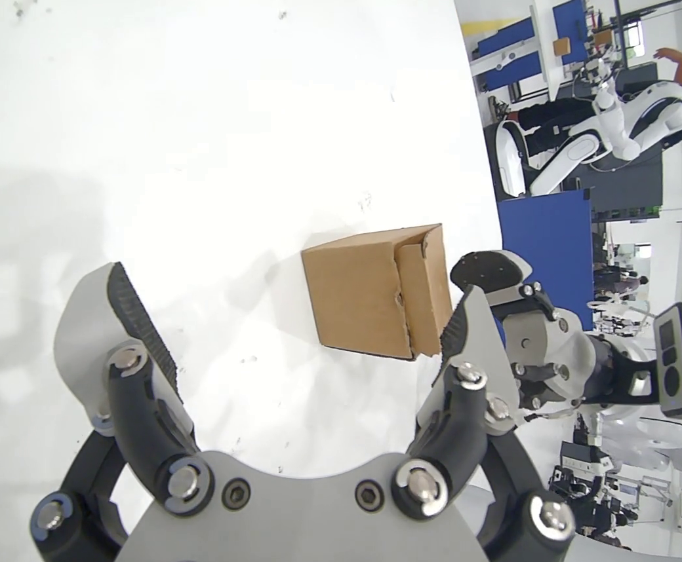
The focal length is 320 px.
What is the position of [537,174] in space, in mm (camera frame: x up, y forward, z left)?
(748, 2306, -1373)

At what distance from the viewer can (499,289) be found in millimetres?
269

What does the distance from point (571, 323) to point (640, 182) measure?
571.2 cm

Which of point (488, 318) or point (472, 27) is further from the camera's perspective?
point (472, 27)

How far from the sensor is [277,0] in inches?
8.94

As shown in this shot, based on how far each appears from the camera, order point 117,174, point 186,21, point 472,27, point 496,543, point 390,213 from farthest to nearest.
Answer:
point 472,27 → point 390,213 → point 186,21 → point 117,174 → point 496,543

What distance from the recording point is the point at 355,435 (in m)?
0.305

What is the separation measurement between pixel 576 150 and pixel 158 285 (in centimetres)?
259.7

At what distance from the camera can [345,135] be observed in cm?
29.1

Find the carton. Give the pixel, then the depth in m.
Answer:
[374,296], 0.217 m

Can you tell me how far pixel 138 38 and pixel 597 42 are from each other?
3.127 m

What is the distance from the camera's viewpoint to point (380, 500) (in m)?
0.060

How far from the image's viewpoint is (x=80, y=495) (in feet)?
0.210

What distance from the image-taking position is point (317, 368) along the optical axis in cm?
26.3

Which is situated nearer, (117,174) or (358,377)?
(117,174)

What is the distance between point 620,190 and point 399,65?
5705 millimetres

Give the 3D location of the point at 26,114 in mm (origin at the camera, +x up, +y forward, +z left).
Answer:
(75, 116, 140)

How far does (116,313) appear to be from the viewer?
3.05 inches
